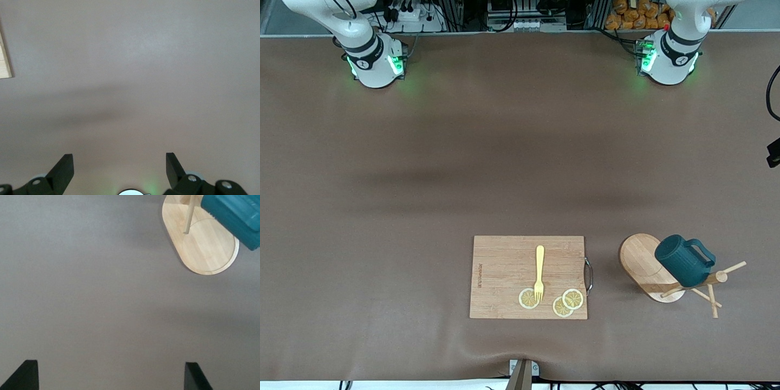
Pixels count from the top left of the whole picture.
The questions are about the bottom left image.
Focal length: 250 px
To bring the tool in line with the cup @ [248, 203], nudge it right.
Measured from the camera, the cup @ [248, 203] is 29.0cm away.
In the gripper's frame, the cup @ [248, 203] sits relative to its pointing line, up or down, at 14.3cm up.
